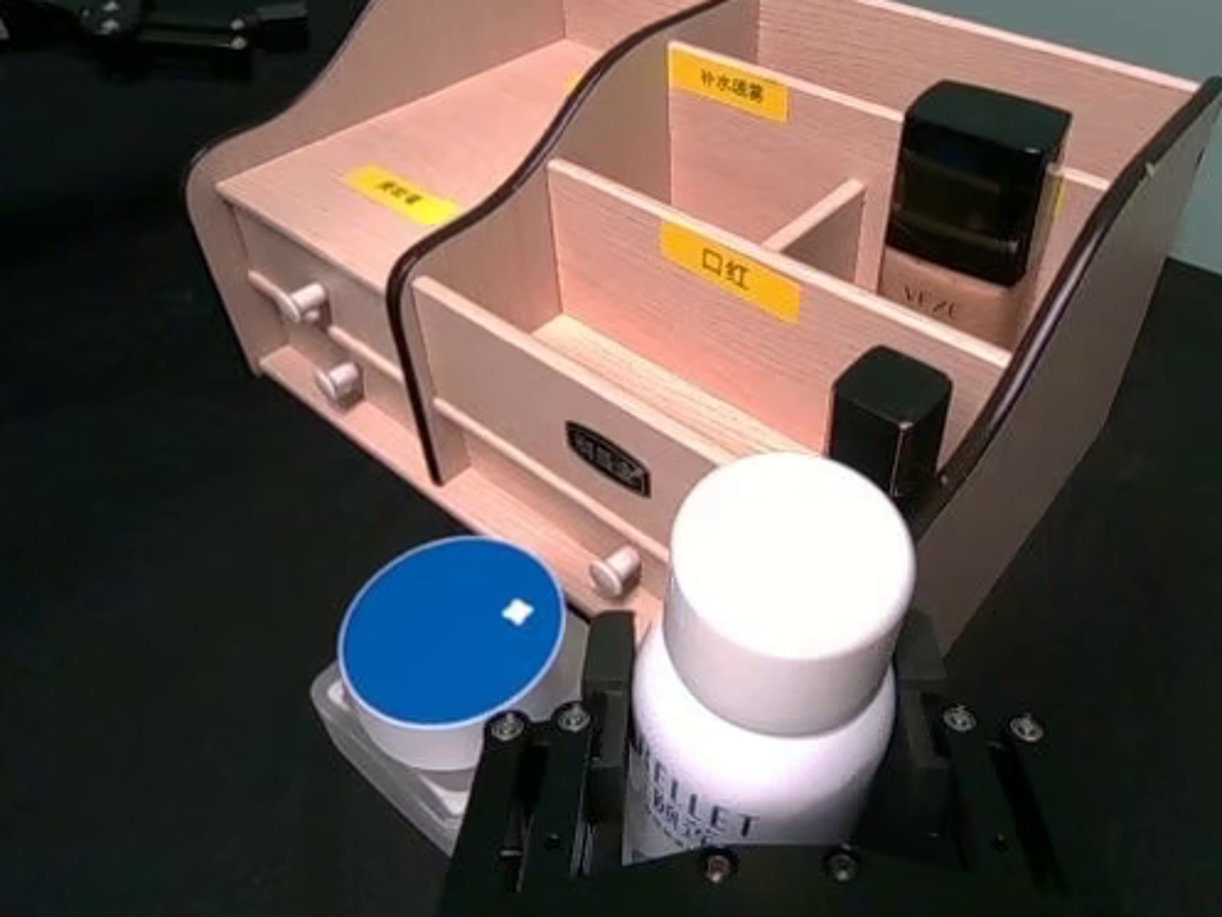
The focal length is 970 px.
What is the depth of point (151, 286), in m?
0.426
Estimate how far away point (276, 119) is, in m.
0.344
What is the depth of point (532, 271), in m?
0.320
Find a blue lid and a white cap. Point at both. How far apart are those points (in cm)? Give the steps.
Blue lid: pixel (451, 635), depth ≈ 22.8 cm
White cap: pixel (795, 564), depth ≈ 13.0 cm
Gap across the image ≈ 8.3 cm
Depth gap = 22.8 − 13.0 = 9.8 cm
Total distance = √(gap across the image² + depth gap²) = √(8.3² + 9.8²) = 12.8 cm
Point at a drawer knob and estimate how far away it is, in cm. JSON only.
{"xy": [613, 574], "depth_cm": 27.8}
